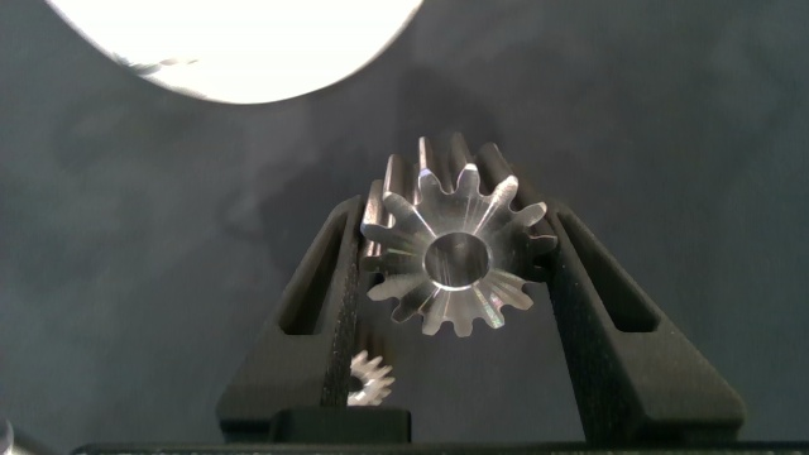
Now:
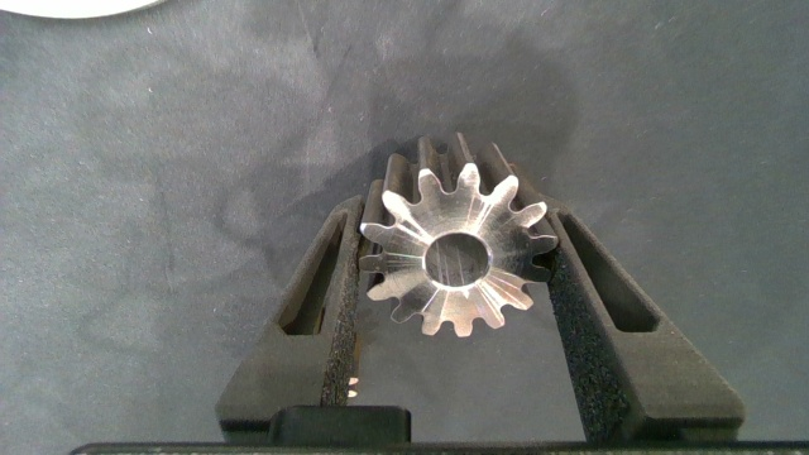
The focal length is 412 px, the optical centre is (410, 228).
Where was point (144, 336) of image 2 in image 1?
[214, 336]
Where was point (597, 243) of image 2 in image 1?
on the gripper
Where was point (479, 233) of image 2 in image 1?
moved
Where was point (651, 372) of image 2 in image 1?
on the gripper
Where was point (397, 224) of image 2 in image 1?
moved
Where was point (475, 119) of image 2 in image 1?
hidden
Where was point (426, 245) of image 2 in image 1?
moved
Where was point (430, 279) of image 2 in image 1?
moved
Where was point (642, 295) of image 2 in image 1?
on the gripper
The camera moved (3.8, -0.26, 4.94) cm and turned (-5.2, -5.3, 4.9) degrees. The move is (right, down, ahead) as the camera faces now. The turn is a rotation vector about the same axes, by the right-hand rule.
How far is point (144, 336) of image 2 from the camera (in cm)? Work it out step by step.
In image 1: (214, 336)
Lens distortion: small
Without the rotation = (214, 336) rotated by (5.2, 5.3, -4.9) degrees = (270, 307)
Disparity in x = 270 - 144 = 126 px
Pixels from centre = 270 - 410 = -140 px
Depth = (focal length · move right - pixels from centre · move ahead) / disparity = (412 · 3.8 - (-140) · 4.94) / 126 = (1565.6 - (-691.6)) / 126 = 2257.2 / 126 = 17.9 cm
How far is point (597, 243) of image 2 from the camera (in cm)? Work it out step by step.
In image 1: it moves with the camera, so can't triangulate
Depth by eye ≈ 9.5 cm
